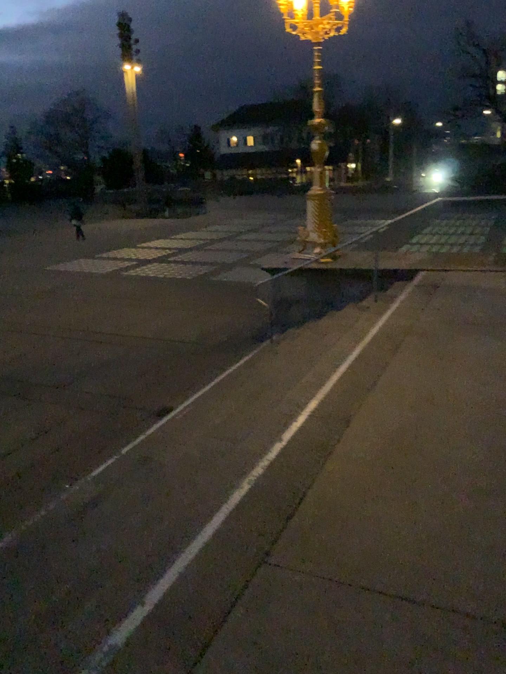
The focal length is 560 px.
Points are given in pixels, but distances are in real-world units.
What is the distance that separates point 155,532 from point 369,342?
2.65 m

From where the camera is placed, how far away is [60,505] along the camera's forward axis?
4.06m

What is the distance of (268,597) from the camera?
2035mm

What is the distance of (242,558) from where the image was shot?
225 centimetres

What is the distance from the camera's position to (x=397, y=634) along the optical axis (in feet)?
6.06

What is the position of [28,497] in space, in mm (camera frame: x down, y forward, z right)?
(1406, 4695, -1863)

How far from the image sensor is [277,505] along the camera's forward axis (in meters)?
2.58

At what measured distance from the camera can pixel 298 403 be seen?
384 centimetres

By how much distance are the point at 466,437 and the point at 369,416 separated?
0.58 metres

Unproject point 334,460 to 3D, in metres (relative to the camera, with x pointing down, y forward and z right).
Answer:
(0.69, 2.93, 0.43)

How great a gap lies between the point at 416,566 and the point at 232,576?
0.71m

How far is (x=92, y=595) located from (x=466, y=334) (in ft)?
11.6

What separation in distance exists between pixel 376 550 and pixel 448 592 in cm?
32

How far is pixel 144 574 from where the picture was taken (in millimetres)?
2312

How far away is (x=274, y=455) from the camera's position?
3012 mm

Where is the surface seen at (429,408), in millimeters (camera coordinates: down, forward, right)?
(481, 3441, 1089)

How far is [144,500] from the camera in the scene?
327cm
